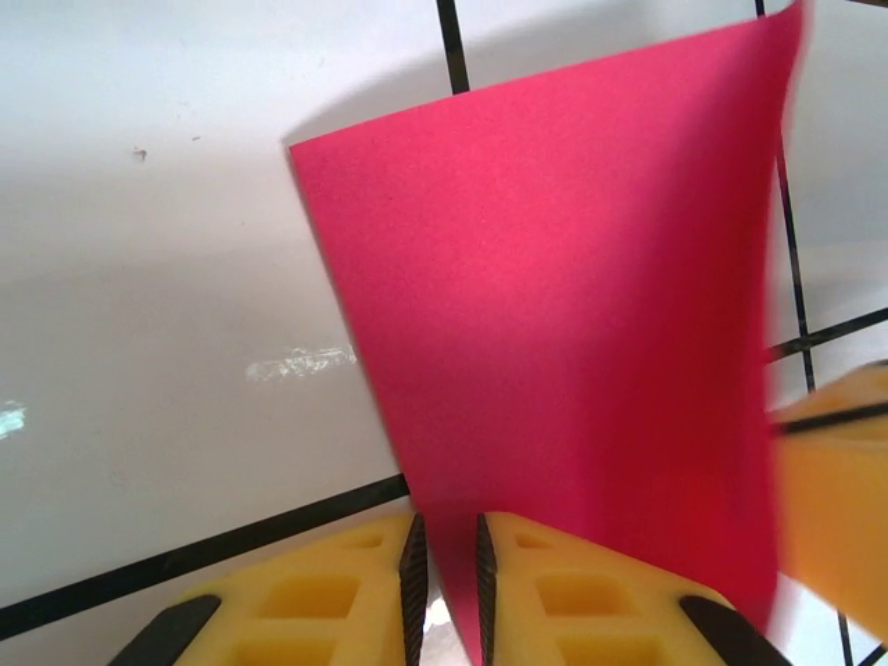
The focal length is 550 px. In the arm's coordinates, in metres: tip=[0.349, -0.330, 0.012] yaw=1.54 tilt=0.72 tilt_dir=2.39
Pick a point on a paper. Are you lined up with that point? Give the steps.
Paper: at (541, 242)
Where the gripper would land, going straight down: (444, 533)
Gap right in the picture ≈ 0.019 m
Gap up in the picture ≈ 0.053 m
Picture right, in the arm's axes = (cos(yaw), sin(yaw)) = (cos(1.54), sin(1.54)) = (0.031, 1.000)
Picture up, in the arm's axes = (-sin(yaw), cos(yaw)) = (-1.000, 0.031)
Move = gap right × picture right + gap up × picture up = 0.019 × (0.031, 1.000) + 0.053 × (-1.000, 0.031) = (-0.052, 0.021) m
Goal = tip + move = (0.349, -0.330) + (-0.052, 0.021) = (0.297, -0.309) m
Length of the move = √((-0.052)² + 0.021²) = 0.056 m
Lined up (within 0.02 m)? 0.056 ≥ 0.02, so no
